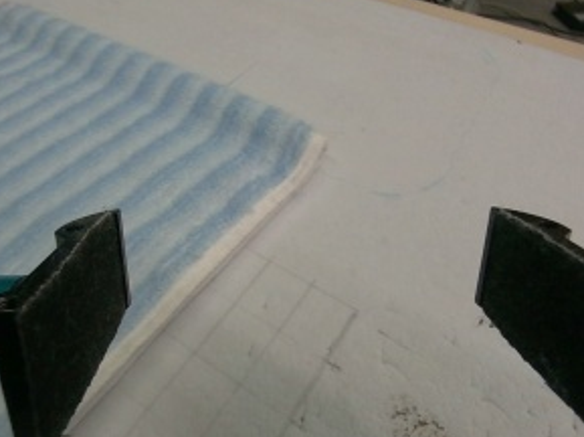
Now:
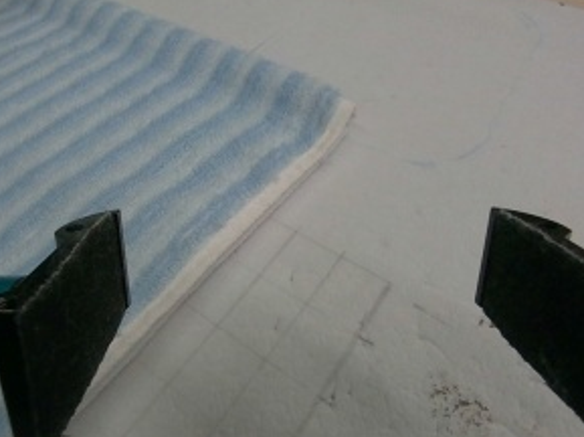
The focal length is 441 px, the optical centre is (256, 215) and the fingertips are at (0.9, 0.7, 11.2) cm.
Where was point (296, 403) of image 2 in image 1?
[267, 426]
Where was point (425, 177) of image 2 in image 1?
[391, 208]
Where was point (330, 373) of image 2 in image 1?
[300, 396]
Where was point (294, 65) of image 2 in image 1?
[268, 100]
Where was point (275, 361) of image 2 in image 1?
[249, 385]
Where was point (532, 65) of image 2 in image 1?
[491, 101]
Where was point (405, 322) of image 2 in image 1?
[370, 347]
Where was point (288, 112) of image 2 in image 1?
[263, 145]
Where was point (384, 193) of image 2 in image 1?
[353, 223]
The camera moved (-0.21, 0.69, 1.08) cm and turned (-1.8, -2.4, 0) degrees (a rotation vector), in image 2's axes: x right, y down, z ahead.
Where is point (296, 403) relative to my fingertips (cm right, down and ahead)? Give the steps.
In image 1: (267, 426)
Lens distortion: small, but the shift is too small to rely on once the turn is undone
Estimated depth: about 12.8 cm
Right of the camera = (x - centre x) * depth / focal length = (296 - 256) * 12.8 / 441 = 1.2 cm
Down from the camera = (y - centre y) * depth / focal length = (403 - 215) * 12.8 / 441 = 5.5 cm
From the fingertips = (right, down, depth) - fingertips = (1.2, 5.5, 12.8) - (0.9, 0.7, 11.2) = (0.3, 4.8, 1.6) cm
Is that point where the fingertips would close? no
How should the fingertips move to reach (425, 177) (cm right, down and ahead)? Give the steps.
In image 1: (391, 208)
Lens distortion: small
With the camera's turn undone = (391, 208) rotated by (1.8, 2.4, 0) degrees = (412, 194)
Disparity in y = 194 - 177 = 17 px
Pixels from centre = 194 - 215 = -21 px
Depth = (focal length * move down - pixels from centre * move ahead) / disparity = (441 * 0.69 - (-21) * 1.08) / 17 = (304.29 - (-22.68)) / 17 = 326.97 / 17 = 19.2 cm
Right of the camera = (x - centre x) * depth / focal length = (425 - 256) * 19.2 / 441 = 7.4 cm
Down from the camera = (y - centre y) * depth / focal length = (177 - 215) * 19.2 / 441 = -1.7 cm
From the fingertips = (right, down, depth) - fingertips = (7.4, -1.7, 19.2) - (0.9, 0.7, 11.2) = (6.5, -2.4, 8.0) cm
Is that point where the fingertips would close? no
